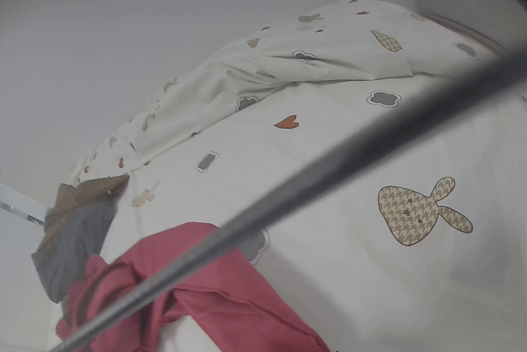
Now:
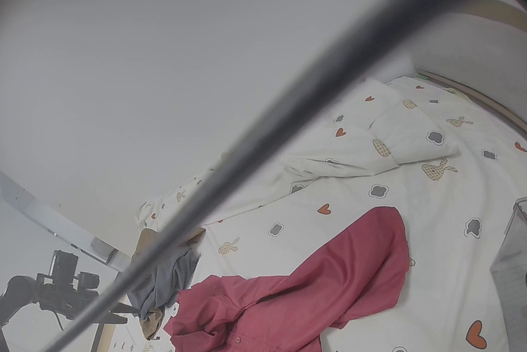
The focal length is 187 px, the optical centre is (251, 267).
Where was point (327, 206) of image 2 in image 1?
[292, 118]
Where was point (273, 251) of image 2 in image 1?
[196, 195]
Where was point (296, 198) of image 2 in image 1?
[246, 115]
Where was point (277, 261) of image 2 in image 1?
[199, 212]
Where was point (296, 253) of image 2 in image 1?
[231, 196]
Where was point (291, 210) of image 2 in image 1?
[233, 131]
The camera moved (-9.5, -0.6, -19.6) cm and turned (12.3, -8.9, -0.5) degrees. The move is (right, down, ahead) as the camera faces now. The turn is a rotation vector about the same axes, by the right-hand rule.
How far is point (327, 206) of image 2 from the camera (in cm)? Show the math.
Match in image 1: (292, 118)
Lens distortion: too large to triangulate
Depth by eye: about 44.4 cm
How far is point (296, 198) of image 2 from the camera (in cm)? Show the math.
Match in image 1: (246, 115)
Lens distortion: too large to triangulate
Depth by eye: about 53.1 cm
